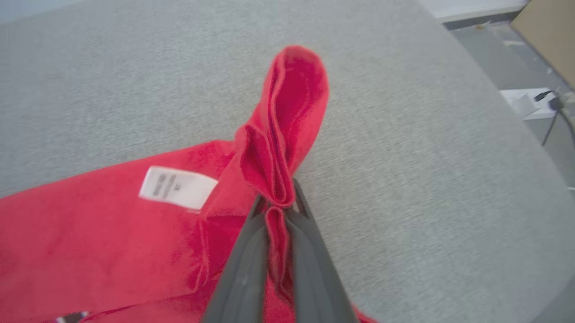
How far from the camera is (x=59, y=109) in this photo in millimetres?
176

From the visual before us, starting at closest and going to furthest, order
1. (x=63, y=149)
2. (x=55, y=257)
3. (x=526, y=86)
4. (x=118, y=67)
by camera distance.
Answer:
(x=55, y=257) → (x=63, y=149) → (x=118, y=67) → (x=526, y=86)

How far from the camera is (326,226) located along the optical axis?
0.501 feet

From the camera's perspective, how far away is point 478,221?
0.527 feet

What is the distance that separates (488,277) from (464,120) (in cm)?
12.9

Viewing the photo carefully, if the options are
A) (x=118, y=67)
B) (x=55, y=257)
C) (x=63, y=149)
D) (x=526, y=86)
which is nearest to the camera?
(x=55, y=257)

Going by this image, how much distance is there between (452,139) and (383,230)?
0.338 feet

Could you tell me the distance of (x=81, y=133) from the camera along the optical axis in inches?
6.63

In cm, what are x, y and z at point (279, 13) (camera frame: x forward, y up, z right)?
(22.9, 17.5, -0.9)

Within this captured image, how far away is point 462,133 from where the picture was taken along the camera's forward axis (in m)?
0.184

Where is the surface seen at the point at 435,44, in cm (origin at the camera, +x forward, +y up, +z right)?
(22.3, 14.0, 15.5)

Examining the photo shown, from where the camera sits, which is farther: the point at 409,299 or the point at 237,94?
the point at 237,94

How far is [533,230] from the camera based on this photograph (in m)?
0.162

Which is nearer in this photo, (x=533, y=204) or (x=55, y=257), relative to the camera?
(x=55, y=257)

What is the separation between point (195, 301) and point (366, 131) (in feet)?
0.567

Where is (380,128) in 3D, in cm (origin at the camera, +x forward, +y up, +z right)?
(18.0, 4.1, 7.6)

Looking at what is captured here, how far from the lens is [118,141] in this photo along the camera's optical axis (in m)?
0.166

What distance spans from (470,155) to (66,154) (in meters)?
0.321

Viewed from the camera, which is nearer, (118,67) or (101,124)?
(101,124)

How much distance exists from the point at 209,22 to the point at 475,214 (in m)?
0.297

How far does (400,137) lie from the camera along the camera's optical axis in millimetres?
178

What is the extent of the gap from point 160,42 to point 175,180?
148 millimetres

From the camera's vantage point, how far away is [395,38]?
22.2 cm
